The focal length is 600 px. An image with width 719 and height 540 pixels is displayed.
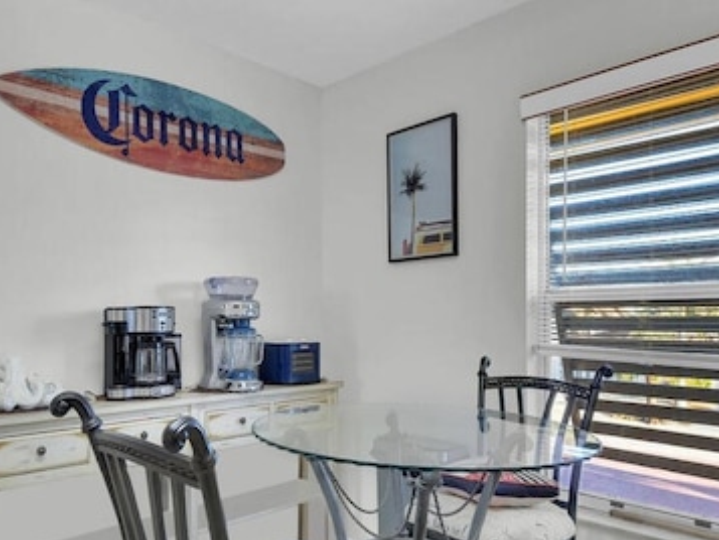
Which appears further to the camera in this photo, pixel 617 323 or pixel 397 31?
pixel 397 31

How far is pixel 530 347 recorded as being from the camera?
2542 mm

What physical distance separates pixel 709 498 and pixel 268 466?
5.81 feet

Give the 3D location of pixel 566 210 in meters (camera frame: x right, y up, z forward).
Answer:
(0.82, 0.23, 2.53)

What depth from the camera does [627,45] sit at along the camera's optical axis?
240 cm

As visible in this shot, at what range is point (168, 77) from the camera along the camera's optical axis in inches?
110

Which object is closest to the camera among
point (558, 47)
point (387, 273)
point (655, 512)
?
point (655, 512)

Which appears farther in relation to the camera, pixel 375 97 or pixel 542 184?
pixel 375 97

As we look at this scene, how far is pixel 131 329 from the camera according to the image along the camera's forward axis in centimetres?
235

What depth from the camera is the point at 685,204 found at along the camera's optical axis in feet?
7.32

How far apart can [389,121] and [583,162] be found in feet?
3.42

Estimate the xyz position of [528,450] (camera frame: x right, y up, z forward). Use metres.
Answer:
(0.45, -0.49, 1.63)

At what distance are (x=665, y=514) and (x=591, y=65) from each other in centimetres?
168

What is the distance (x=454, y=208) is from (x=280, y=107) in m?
1.14

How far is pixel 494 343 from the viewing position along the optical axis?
2.67 m

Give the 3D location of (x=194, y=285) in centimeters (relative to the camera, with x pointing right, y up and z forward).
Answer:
(-80, -8, 282)

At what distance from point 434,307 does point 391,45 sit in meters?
1.28

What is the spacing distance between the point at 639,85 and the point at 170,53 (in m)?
1.96

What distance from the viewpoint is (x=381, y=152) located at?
10.5 feet

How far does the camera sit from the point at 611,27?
96.1 inches

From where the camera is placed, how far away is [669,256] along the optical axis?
7.38 ft

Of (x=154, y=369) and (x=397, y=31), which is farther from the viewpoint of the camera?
(x=397, y=31)

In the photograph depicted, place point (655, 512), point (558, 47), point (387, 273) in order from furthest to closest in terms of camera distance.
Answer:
point (387, 273)
point (558, 47)
point (655, 512)
